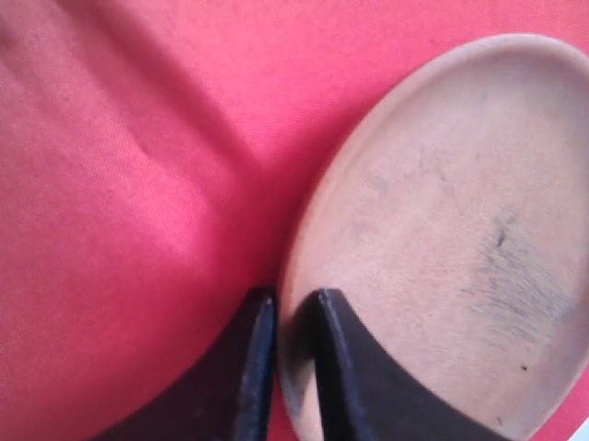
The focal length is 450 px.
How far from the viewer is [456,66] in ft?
0.39

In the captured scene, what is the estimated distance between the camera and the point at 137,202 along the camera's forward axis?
0.10 meters

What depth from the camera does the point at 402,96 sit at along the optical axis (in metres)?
0.12

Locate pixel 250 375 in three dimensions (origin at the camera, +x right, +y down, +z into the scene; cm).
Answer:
(-0.7, 2.9, 7.6)

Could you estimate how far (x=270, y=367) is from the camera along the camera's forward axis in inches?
3.09

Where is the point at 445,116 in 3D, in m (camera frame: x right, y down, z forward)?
(0.042, -0.023, 0.124)

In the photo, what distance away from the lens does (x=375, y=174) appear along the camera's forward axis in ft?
0.39

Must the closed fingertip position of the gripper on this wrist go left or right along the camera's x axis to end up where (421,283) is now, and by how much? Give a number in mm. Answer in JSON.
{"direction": "right", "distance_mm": 36}

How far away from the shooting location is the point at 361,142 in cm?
11.5

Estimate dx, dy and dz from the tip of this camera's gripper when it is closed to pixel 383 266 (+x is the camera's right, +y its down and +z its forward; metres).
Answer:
(0.024, -0.013, 0.007)

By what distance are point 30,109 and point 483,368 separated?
15.2 centimetres

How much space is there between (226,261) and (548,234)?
10.9cm

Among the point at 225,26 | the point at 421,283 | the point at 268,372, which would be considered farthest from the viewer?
the point at 421,283

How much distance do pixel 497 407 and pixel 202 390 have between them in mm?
132

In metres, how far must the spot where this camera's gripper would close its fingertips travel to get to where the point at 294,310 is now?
0.02

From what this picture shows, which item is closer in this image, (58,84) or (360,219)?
(58,84)

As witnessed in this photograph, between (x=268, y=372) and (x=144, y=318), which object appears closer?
(x=268, y=372)

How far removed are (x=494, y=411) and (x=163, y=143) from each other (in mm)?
144

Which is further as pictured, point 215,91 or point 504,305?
point 504,305

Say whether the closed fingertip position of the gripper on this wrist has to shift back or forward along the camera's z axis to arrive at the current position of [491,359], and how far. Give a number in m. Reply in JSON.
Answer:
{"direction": "forward", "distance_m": 0.035}

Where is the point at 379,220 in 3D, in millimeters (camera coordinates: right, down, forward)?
(23, 5, 123)

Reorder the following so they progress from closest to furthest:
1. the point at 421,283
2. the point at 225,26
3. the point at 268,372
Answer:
the point at 268,372 < the point at 225,26 < the point at 421,283

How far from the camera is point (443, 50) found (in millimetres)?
129

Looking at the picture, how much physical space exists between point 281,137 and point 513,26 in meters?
0.08

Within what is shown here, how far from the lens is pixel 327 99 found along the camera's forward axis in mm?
117

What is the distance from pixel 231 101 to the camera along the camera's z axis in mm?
108

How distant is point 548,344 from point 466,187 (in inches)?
3.03
